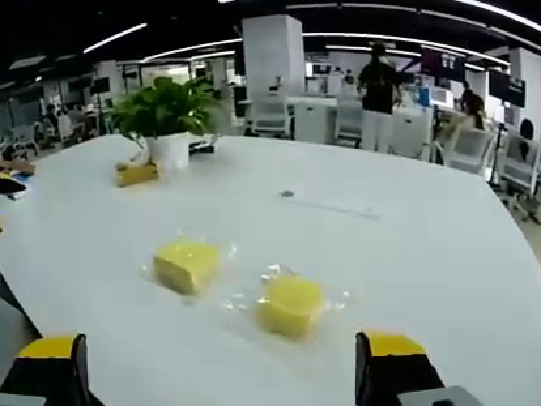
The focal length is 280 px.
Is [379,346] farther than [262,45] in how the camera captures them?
No

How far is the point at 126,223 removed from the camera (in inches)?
22.44

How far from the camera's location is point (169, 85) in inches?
30.74

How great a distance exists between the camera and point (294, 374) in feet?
0.873

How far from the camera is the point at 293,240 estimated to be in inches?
20.35

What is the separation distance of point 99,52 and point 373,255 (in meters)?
6.790

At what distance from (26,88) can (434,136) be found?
7.519 meters

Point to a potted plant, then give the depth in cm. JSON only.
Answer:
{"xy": [162, 116], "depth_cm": 74.1}

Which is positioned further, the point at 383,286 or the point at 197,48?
the point at 197,48

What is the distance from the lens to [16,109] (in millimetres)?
3746

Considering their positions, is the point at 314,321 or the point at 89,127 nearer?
the point at 314,321

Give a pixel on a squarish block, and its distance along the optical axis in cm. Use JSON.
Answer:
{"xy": [187, 264], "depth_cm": 38.1}

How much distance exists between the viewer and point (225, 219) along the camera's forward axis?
1.927 feet

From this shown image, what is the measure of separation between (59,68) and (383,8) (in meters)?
7.067

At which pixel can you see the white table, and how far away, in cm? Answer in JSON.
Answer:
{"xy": [427, 260], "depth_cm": 45.0}

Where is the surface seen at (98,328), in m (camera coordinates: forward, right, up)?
(0.298, -0.232, -0.175)

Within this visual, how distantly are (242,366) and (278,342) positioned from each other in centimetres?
5.6

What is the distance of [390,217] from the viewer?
599 mm

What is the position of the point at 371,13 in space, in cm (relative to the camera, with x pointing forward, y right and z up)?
(470.7, 241.8, 409.3)

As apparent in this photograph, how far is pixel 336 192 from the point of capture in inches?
28.47
